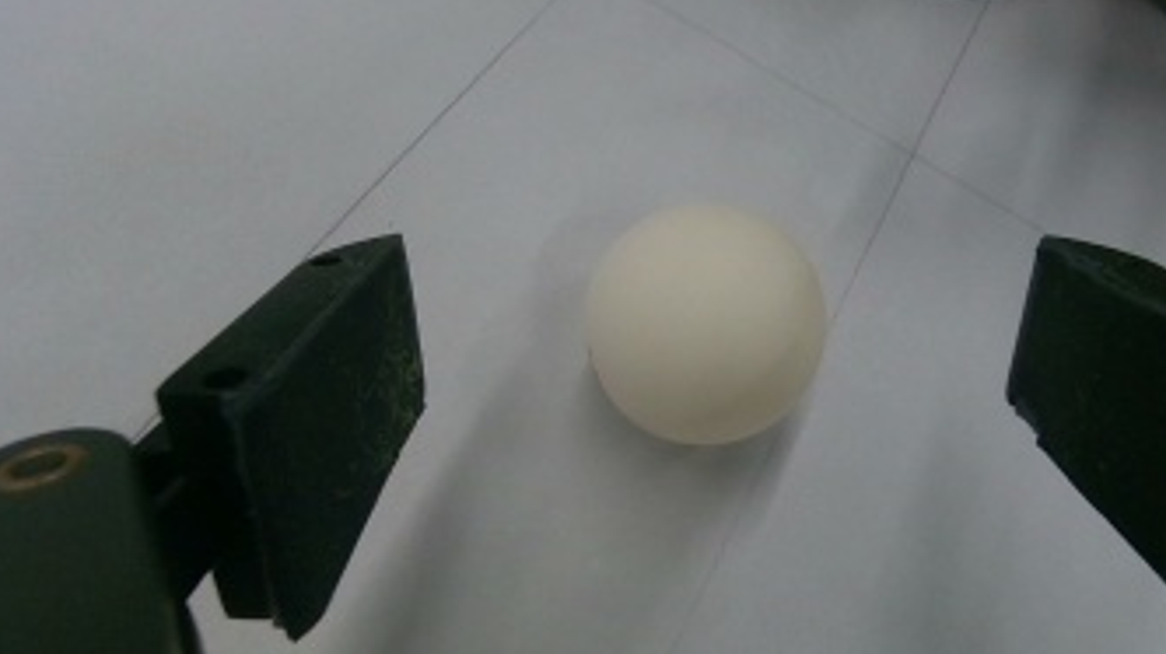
The white ball measures 3.8 cm across.
The distance from the camera to the white ball comes out to 11.0 cm.
